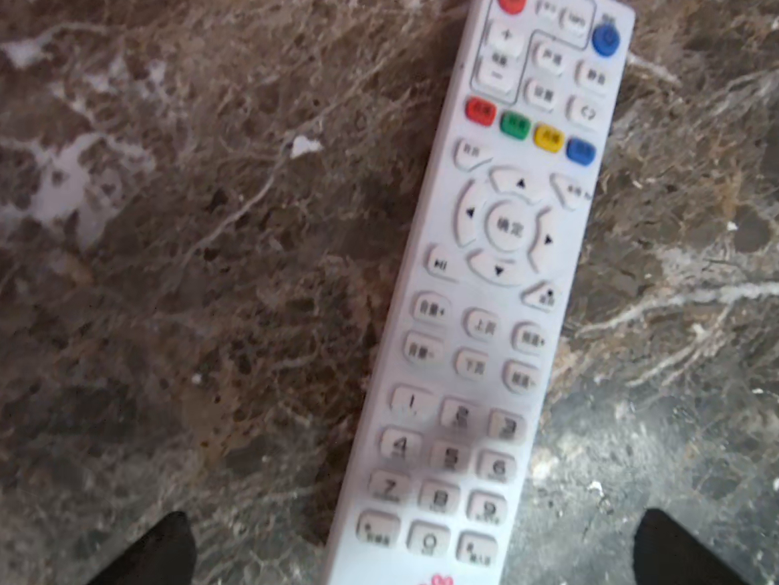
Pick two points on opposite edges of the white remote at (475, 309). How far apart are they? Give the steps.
True span ≈ 5.0 cm
Edge pixels: (395, 290), (560, 331)
Apparent span = √((560 - 395)² + (331 - 290)²) = 170 px
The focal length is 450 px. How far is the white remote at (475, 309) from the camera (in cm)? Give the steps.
Depth = focal length × true span / apparent span = 450 × 5.0 / 170 = 13.2 cm
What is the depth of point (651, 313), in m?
0.157
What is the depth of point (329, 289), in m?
0.137
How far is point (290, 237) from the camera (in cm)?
13.4
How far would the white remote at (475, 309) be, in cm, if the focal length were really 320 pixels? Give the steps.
Depth = focal length × true span / apparent span = 320 × 5.0 / 170 = 9.4 cm
